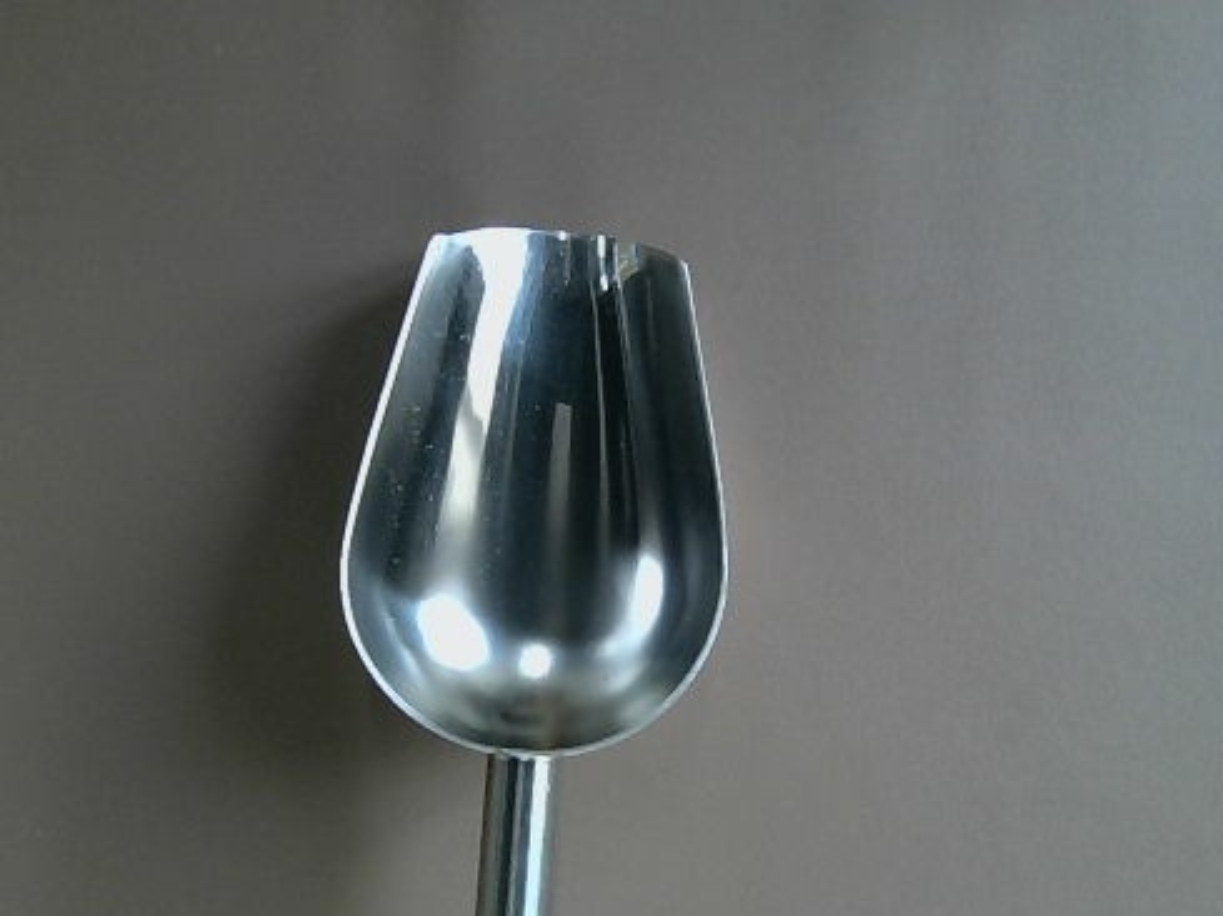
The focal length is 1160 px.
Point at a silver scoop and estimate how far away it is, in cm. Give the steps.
Pixel: (526, 574)
Edges: (354, 642), (655, 718)
Size in pixels = √((655 - 354)² + (718 - 642)²) = 310 px
True size ≈ 7.5 cm
Depth = focal length · true size / size in pixels = 1160 · 7.5 / 310 = 28.1 cm
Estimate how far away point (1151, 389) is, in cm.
33.2
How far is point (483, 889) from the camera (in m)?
0.282
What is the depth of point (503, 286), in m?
0.302
